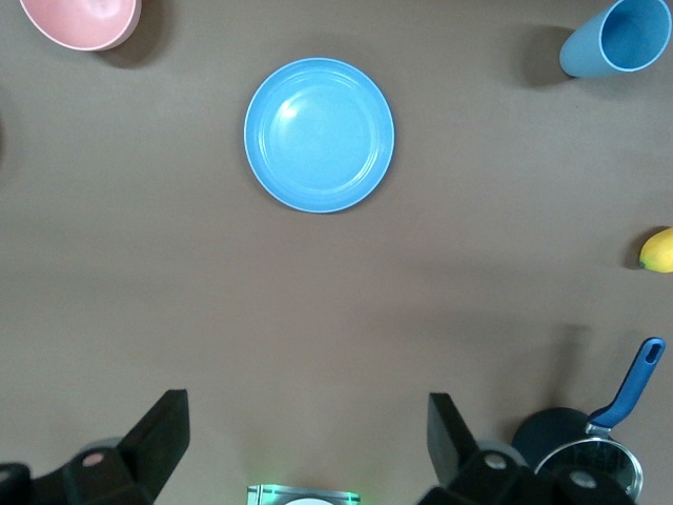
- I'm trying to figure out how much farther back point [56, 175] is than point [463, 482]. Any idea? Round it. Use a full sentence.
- Relative to point [463, 482], point [56, 175] is further back by 47 cm.
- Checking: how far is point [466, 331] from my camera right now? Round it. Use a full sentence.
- From where the picture was taken, point [466, 331] is about 63 cm away.
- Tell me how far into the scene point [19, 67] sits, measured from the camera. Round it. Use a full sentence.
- The distance from the camera to point [19, 67] is 53 cm.
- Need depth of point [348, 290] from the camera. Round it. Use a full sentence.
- The camera sees point [348, 290] at a depth of 61 cm.
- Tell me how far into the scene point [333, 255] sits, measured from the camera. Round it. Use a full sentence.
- The range from the camera to point [333, 255] is 60 cm.
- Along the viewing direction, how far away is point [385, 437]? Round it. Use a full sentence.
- The distance between the lens and point [385, 437] is 68 cm.
